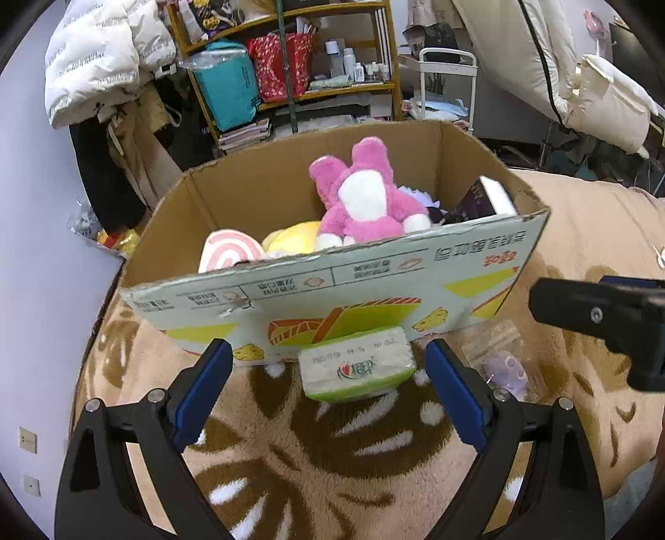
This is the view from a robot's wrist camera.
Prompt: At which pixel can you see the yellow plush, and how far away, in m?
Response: (293, 241), 0.202 m

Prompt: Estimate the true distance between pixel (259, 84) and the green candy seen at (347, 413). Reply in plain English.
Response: This image doesn't seem to have a green candy in it.

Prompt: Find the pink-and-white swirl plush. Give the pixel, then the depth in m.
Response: (231, 255), 0.180 m

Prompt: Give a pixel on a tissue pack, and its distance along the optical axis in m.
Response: (357, 363), 0.114 m

